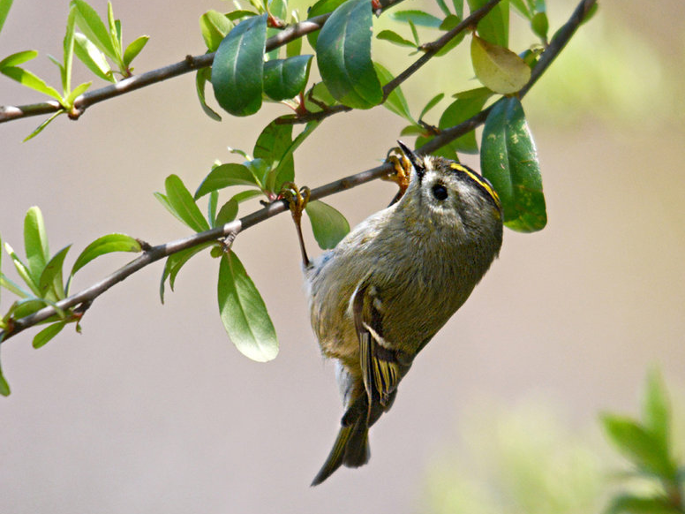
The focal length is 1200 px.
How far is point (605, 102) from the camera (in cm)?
28.8
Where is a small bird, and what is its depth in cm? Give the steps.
Position in the image: (395, 284)
Edge pixels: (313, 483), (456, 162)
Size in pixels = sqrt((456 - 313)**2 + (483 - 162)**2) = 351 px
Real size ~ 8.6 cm
Distance = focal length * real size / size in pixels = 1200 * 8.6 / 351 = 29.4 cm
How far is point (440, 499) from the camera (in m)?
0.292
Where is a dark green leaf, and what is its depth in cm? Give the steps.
Position in the image: (514, 166)
Edge pixels: (498, 101), (528, 231)
Size in pixels = sqrt((528 - 498)**2 + (231 - 101)**2) = 133 px
Real size ~ 2.5 cm
Distance = focal length * real size / size in pixels = 1200 * 2.5 / 133 = 22.6 cm
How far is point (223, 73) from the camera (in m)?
0.205
